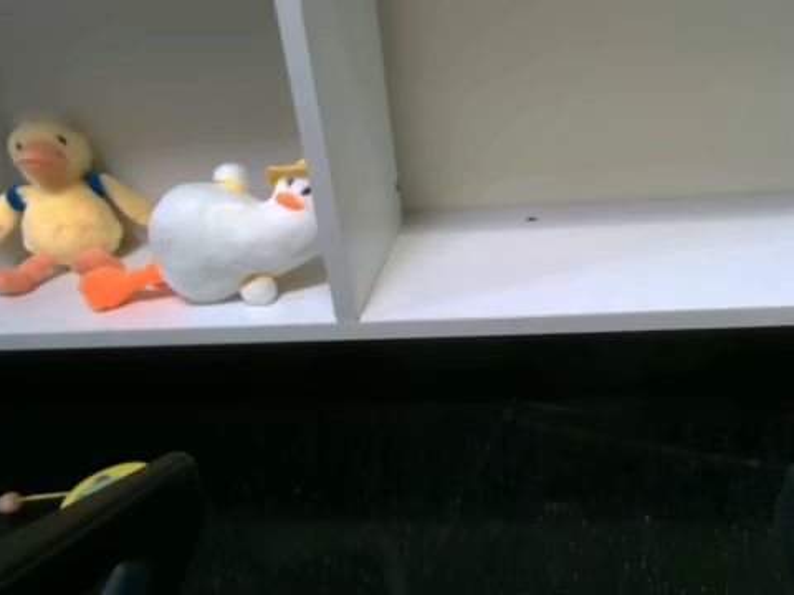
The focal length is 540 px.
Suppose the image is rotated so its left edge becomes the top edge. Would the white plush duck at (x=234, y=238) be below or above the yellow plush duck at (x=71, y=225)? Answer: Below
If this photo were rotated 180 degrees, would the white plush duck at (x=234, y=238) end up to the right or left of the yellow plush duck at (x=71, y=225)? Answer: Left
